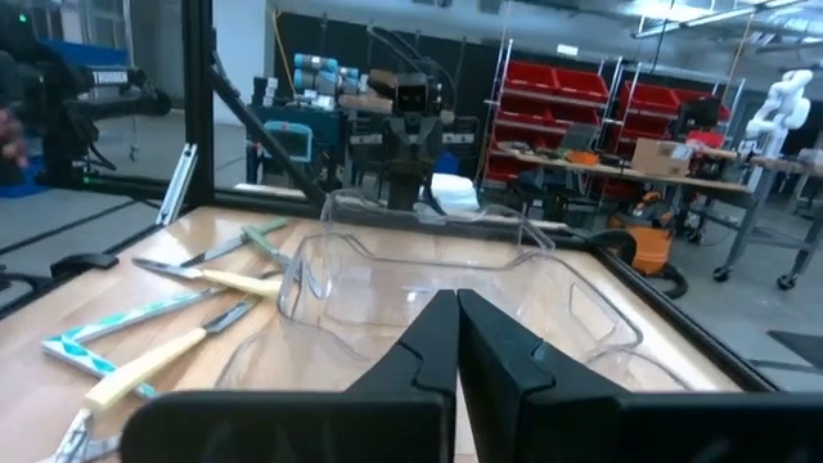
(1) How far away from the fingertips is the silverware at (145, 313)? A rough figure will do.
Solution: About 397 mm
